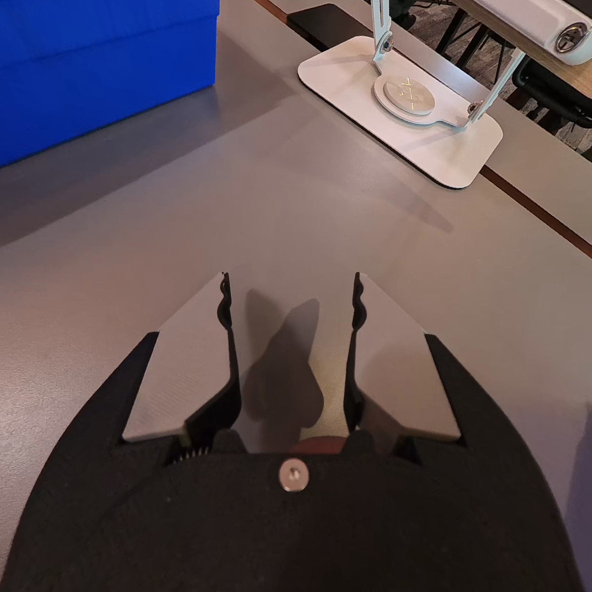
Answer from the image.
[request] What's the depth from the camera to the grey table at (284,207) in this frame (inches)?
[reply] 8.3 in
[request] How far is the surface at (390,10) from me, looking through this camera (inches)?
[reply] 70.9 in
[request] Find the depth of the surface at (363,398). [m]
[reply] 0.069 m
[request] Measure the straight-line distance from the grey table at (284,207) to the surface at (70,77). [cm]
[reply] 15.7 cm
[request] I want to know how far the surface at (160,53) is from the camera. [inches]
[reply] 7.5 in
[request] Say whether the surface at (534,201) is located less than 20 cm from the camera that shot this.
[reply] nope
